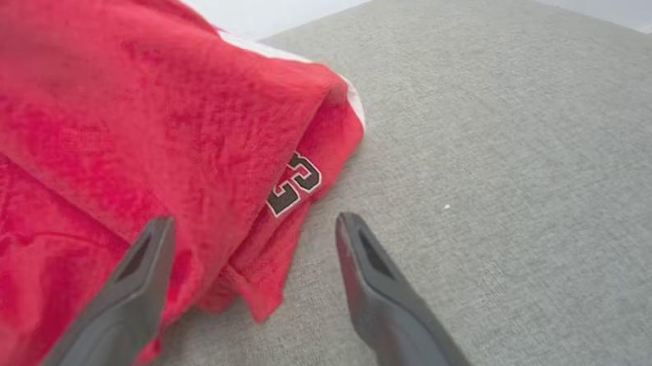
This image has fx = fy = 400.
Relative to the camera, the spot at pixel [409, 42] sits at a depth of 351 millimeters.
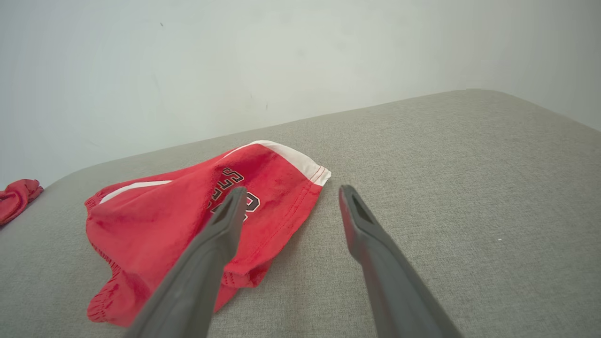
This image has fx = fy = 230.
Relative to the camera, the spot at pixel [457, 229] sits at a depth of 190 millimeters.
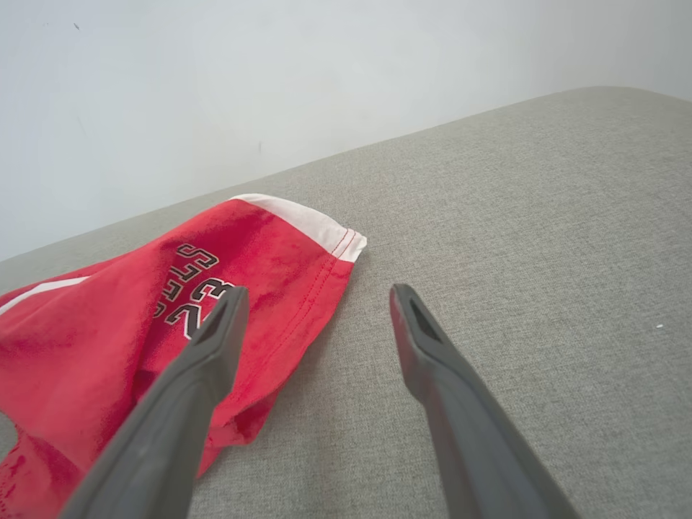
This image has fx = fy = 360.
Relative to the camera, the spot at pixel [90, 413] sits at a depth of 137 millimeters.
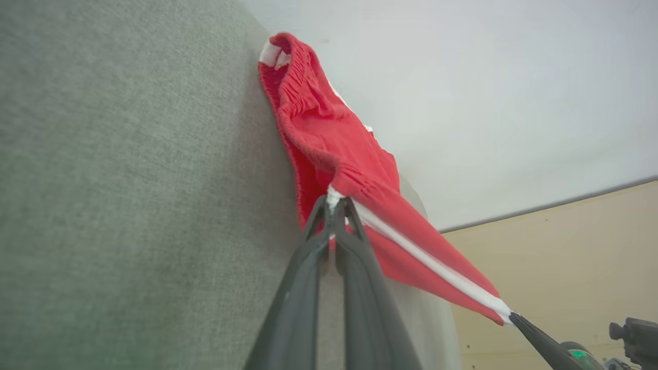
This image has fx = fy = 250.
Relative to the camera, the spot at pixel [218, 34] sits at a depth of 184 millimeters.
